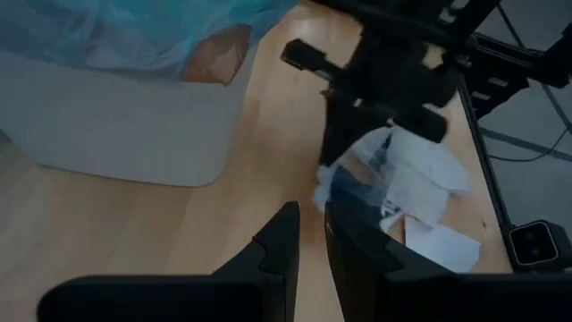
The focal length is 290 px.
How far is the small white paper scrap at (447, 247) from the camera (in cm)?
31.2
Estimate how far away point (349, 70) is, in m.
0.255
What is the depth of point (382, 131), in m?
0.387
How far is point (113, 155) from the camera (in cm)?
23.6
